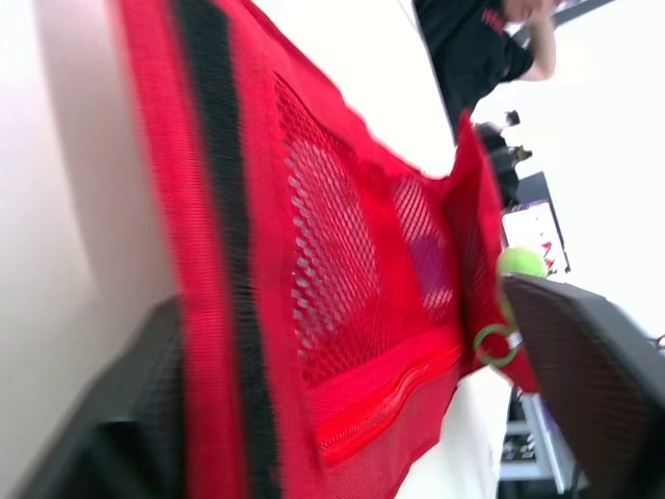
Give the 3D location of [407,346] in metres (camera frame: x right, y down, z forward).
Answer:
(0.029, 0.039, 0.165)

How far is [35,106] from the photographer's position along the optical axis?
8.4 centimetres

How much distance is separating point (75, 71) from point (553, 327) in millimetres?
116

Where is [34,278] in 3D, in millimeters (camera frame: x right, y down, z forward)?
(-56, 5, 76)

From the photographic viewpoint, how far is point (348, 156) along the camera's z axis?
155 mm

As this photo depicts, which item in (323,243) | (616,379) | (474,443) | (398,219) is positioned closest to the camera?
(616,379)

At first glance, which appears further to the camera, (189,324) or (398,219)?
(398,219)

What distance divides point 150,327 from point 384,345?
9.3cm

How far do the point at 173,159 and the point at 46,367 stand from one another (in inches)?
1.72

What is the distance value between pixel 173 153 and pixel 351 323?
78 millimetres

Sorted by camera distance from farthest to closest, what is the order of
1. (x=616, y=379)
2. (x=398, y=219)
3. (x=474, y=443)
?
(x=474, y=443)
(x=398, y=219)
(x=616, y=379)

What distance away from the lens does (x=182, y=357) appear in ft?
0.224

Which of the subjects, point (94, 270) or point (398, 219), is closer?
point (94, 270)

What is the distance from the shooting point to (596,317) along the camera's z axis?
0.226ft

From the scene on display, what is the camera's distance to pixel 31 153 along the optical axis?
82 mm

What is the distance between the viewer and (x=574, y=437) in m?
0.074

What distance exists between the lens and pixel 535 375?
9.0cm

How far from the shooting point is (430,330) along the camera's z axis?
0.194m

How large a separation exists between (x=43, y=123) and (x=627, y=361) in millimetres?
115

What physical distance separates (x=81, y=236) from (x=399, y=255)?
13.0 cm

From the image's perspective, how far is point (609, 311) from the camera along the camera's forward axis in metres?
0.071

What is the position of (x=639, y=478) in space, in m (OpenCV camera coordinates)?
(0.045, 0.034, 0.061)

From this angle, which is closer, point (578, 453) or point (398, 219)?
point (578, 453)
